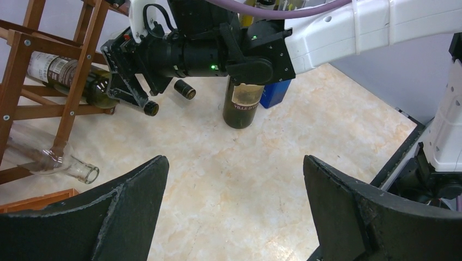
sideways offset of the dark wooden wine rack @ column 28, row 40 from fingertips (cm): left by 26.9
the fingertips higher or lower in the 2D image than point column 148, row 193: higher
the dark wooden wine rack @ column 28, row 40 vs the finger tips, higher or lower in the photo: higher
